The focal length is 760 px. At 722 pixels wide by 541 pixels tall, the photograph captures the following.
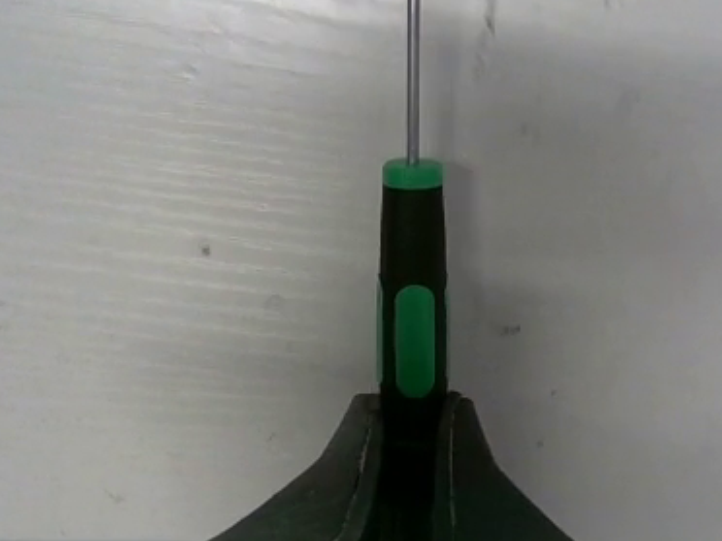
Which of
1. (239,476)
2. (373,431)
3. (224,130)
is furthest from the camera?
(239,476)

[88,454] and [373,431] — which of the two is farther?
[88,454]

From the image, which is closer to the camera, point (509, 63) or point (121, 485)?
point (509, 63)

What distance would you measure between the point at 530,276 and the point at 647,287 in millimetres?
24

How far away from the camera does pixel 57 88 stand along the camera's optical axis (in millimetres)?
146

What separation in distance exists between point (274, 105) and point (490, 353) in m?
0.064

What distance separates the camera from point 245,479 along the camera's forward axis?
0.166 meters

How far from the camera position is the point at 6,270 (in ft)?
0.513

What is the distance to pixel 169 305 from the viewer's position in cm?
15.6

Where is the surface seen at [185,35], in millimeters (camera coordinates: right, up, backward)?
(-30, 41, -141)

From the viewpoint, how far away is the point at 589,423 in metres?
0.157

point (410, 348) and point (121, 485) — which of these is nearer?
point (410, 348)

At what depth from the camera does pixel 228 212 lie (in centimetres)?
15.0

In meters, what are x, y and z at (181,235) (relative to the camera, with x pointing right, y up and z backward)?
(-0.034, 0.006, -0.152)

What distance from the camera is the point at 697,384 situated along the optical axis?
0.501 ft

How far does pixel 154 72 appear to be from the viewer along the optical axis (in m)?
0.143

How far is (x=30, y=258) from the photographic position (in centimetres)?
15.5

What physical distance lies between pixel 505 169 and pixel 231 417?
7.6cm

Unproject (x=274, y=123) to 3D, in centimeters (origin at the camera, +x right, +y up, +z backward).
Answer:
(-1.5, 2.7, -14.4)

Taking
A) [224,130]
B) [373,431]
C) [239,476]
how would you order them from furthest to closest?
[239,476], [224,130], [373,431]

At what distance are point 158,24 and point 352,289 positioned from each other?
2.31 inches

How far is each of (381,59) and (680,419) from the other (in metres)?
0.096
